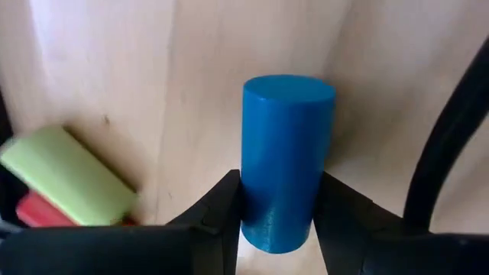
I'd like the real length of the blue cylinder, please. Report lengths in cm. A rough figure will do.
approx. 7 centimetres
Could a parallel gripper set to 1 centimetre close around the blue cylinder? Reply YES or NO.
NO
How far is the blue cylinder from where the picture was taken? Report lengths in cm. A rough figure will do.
approx. 7 centimetres
